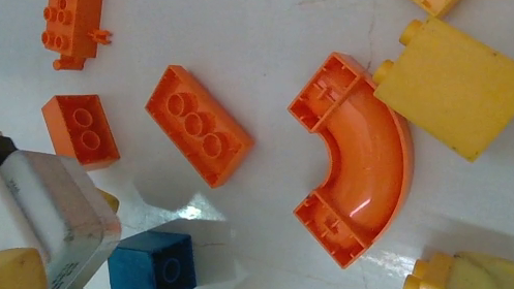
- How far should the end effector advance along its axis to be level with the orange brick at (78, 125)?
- around 6.2 in
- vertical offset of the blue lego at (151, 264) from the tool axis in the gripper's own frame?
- 3.5 in down
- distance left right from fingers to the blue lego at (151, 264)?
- 1.9 in left
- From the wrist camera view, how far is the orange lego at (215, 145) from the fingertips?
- around 4.8 in
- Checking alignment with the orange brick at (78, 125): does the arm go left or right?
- left
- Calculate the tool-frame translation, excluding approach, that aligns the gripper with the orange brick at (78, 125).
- 4.1 in left, then 1.7 in down
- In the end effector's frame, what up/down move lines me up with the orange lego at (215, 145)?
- 1.3 in down
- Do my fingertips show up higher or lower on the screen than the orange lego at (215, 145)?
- lower
